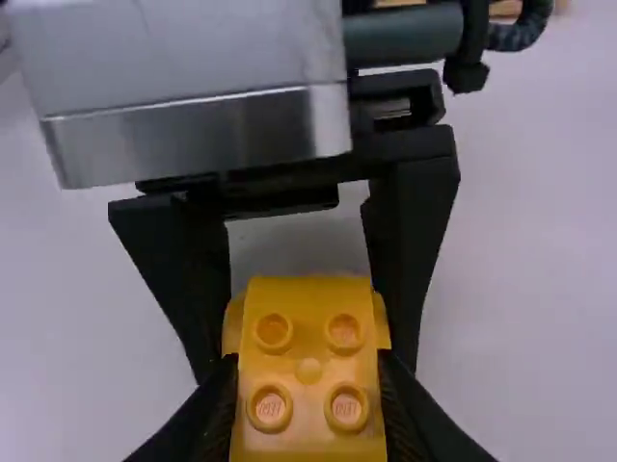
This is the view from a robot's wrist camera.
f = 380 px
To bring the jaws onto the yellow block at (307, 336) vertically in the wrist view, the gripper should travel 1.1cm up.
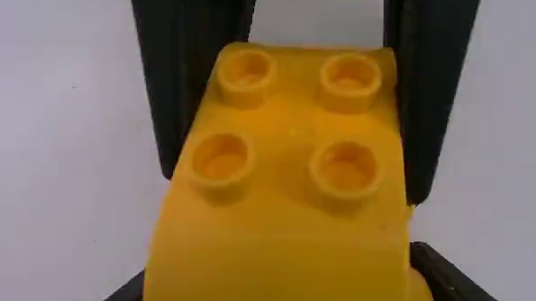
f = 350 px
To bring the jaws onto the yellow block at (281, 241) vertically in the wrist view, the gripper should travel 4.0cm up.
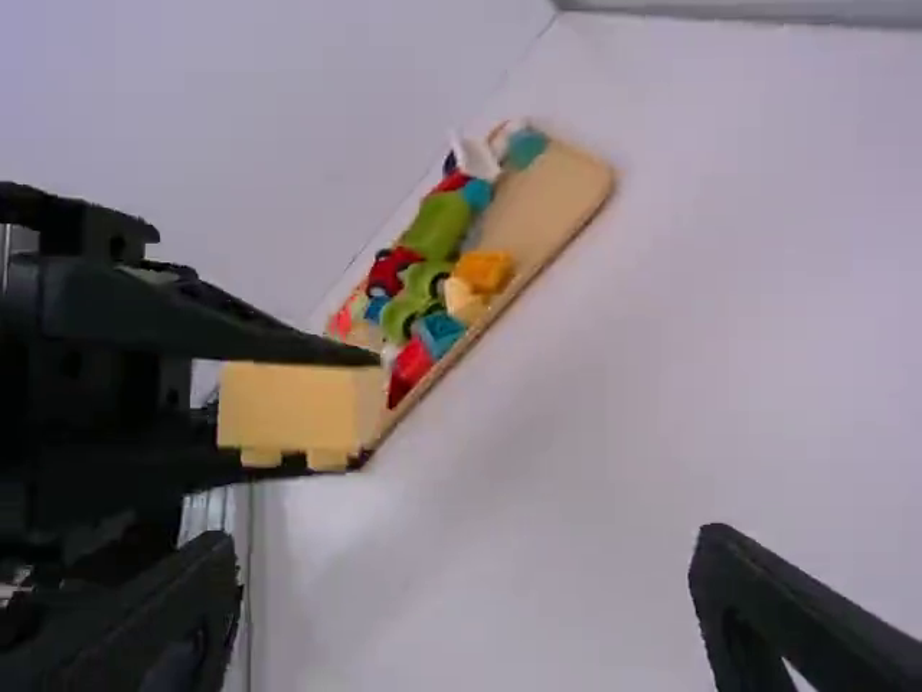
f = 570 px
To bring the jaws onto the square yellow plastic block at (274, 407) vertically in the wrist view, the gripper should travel 0.4cm up.
